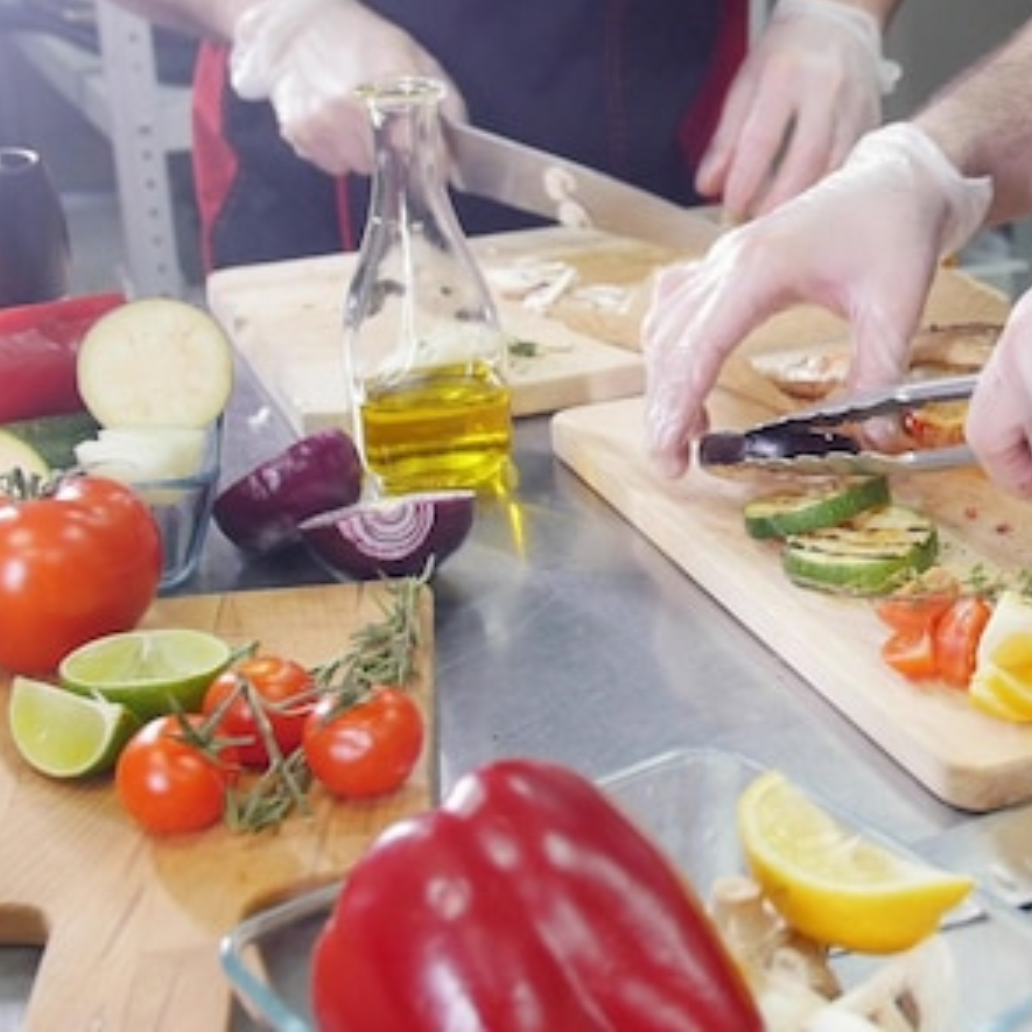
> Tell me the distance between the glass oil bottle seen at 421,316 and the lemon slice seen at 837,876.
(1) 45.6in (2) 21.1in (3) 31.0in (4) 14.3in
(2)
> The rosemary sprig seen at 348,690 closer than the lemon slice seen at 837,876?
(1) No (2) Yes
(1)
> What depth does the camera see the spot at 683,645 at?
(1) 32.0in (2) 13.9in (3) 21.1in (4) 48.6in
(4)
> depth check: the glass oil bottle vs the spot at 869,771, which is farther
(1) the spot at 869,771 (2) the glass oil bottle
(2)
